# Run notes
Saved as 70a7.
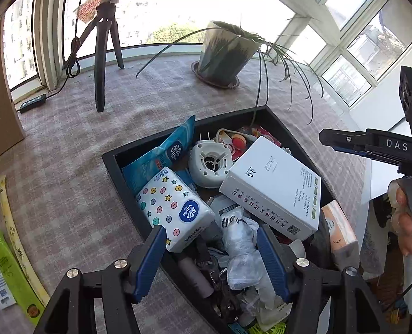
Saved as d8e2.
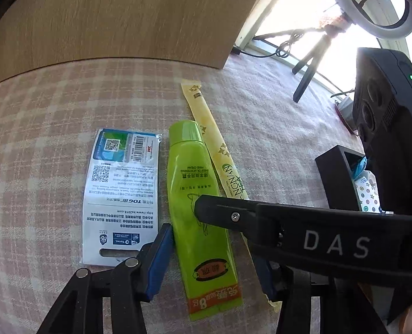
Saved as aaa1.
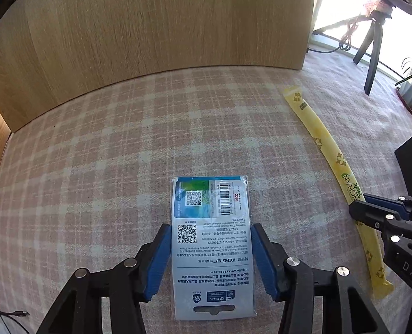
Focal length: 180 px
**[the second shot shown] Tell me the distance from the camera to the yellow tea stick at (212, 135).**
Roughly 6.4 inches from the viewpoint.

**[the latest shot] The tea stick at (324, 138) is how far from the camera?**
It's about 5.8 inches away.

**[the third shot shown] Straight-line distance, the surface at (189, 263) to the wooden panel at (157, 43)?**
Somewhere around 9.0 inches.

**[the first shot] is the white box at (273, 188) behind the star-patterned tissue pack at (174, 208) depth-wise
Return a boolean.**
True

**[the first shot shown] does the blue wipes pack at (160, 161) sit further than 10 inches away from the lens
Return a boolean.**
False

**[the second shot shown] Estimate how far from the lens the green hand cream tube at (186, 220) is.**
That's 4.5 inches.

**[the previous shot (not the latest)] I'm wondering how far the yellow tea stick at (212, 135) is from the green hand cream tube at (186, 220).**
Around 3.3 inches, point to point.

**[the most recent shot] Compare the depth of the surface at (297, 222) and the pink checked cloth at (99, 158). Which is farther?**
The pink checked cloth at (99, 158) lies farther out.

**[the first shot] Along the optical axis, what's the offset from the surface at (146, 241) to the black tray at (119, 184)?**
About 3.0 inches further away.

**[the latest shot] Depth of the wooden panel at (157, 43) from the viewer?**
Depth: 6.7 inches.

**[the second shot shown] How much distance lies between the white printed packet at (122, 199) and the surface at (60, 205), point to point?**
Just about 2.1 inches.

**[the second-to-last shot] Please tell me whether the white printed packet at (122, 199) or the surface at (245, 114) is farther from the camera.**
the surface at (245, 114)

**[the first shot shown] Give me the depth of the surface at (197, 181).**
About 8.6 inches from the camera.

